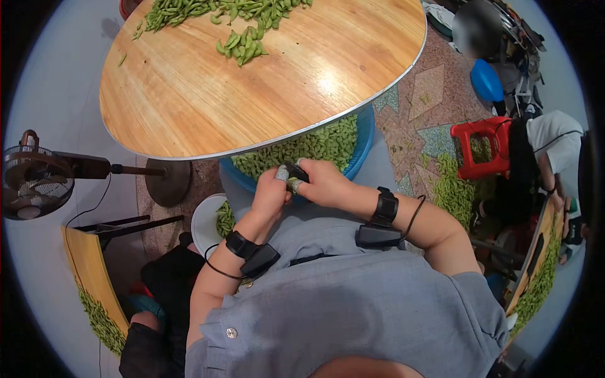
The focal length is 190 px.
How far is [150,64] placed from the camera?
319 millimetres

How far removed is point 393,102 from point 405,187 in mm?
543

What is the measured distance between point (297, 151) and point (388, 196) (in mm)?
242

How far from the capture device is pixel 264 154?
1.577 ft

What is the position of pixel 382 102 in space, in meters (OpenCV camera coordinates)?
(0.510, -0.486, 1.049)

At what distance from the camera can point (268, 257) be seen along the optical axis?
30.2cm

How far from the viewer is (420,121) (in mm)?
1036

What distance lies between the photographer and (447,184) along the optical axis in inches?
39.61

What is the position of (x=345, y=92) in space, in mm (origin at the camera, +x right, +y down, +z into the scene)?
(79, -153, 303)

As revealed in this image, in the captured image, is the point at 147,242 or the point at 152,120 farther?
the point at 147,242

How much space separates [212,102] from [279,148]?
0.679ft

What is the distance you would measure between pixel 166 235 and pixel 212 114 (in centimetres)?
124.1

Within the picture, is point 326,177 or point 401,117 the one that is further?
point 401,117

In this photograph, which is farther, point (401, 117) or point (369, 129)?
point (401, 117)

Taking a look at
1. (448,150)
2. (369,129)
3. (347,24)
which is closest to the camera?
(347,24)

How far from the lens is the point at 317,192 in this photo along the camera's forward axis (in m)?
0.306

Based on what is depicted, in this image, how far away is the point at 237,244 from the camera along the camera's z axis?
1.003 feet

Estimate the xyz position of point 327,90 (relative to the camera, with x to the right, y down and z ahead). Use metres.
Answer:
(0.048, -0.155, 0.303)

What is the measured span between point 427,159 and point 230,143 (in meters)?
1.182

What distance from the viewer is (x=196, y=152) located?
0.309 m

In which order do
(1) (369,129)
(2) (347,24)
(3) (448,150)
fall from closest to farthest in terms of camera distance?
(2) (347,24)
(1) (369,129)
(3) (448,150)

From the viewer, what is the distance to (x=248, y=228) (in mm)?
315

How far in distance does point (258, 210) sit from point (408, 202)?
25.1 cm
